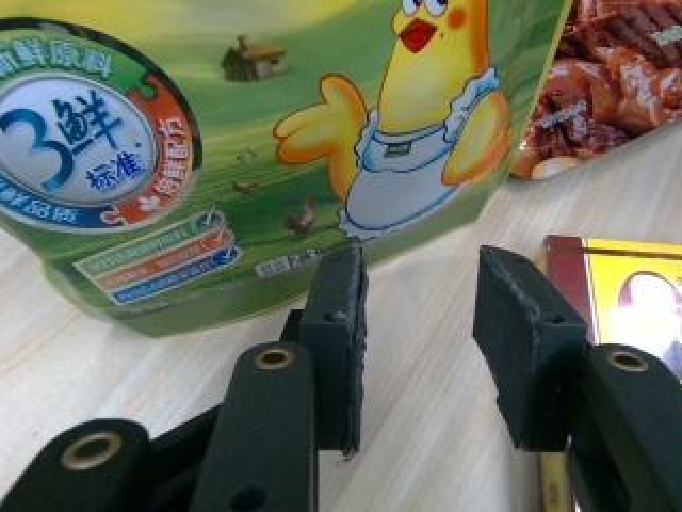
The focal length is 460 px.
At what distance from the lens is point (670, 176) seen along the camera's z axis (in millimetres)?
172

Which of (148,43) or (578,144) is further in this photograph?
(578,144)

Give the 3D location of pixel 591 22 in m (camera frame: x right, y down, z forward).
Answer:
(0.110, -0.103, 0.193)

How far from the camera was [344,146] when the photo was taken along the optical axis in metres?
0.112

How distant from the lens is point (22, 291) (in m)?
0.166

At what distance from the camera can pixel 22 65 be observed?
0.079 m

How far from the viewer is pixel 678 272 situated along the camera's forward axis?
0.426 ft

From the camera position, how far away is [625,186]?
0.171 meters

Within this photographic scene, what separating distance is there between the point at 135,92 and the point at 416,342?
0.347 ft

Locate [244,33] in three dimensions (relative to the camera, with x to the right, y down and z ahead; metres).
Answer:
(-0.017, -0.040, 0.084)

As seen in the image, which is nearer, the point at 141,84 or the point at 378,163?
the point at 141,84

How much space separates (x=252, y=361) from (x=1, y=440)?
121 millimetres

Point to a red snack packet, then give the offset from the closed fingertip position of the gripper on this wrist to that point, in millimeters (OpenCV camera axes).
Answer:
(657,73), offset (115, -85, 72)

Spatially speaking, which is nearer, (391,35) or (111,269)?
(391,35)

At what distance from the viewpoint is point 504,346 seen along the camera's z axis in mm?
89

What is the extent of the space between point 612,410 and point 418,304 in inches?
3.77

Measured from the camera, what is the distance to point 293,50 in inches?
3.50
